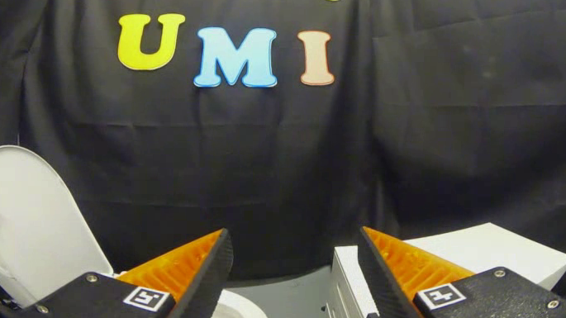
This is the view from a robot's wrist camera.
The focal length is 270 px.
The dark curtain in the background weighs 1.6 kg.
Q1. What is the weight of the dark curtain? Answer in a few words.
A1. 1.6 kg

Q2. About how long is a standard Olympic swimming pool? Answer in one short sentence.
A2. A standard Olympic swimming pool is 50 metres long.

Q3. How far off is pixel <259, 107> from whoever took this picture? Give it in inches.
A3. 45.7 inches

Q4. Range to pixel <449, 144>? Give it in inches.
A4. 33.2 inches

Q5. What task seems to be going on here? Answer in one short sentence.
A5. A gripper with open fingers seems to be approaching some white objects, but its exact task isn't clear.

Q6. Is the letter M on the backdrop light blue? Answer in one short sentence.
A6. Yes, the letter M is light blue.

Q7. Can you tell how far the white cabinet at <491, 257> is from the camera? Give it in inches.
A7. 17.2 inches

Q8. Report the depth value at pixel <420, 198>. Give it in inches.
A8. 38.6 inches

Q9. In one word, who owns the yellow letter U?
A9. Unknown

